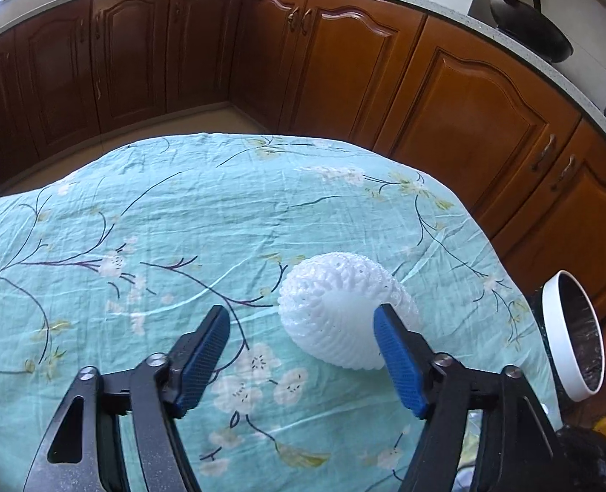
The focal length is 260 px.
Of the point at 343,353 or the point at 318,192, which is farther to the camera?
the point at 318,192

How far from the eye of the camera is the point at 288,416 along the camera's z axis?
12.5 centimetres

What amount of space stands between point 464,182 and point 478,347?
1.829 feet

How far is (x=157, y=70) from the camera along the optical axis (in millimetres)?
850

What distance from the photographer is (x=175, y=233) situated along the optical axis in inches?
7.09

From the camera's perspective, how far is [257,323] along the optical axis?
6.12 inches

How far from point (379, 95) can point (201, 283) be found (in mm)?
737

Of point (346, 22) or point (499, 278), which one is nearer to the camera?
point (499, 278)

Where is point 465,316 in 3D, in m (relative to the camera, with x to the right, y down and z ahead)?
(0.142, 0.062, 0.192)

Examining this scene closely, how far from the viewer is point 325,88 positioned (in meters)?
0.783

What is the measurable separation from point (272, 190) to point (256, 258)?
0.243 ft

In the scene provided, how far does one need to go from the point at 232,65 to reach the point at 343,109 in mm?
745

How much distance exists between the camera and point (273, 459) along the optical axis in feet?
0.349

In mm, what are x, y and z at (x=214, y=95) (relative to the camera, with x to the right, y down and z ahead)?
(-461, -786, 1163)

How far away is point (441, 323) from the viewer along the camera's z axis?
0.184 meters

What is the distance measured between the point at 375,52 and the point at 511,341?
762 mm

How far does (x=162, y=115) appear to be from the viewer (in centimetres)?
105.0

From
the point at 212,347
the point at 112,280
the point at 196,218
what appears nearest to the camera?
the point at 212,347

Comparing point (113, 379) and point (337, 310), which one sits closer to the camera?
point (113, 379)

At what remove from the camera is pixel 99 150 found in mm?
887

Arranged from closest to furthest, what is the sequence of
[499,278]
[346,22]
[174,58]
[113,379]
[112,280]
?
1. [113,379]
2. [112,280]
3. [499,278]
4. [346,22]
5. [174,58]

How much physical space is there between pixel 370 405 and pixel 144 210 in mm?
218

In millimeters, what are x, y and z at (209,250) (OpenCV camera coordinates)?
(-66, 4, 180)
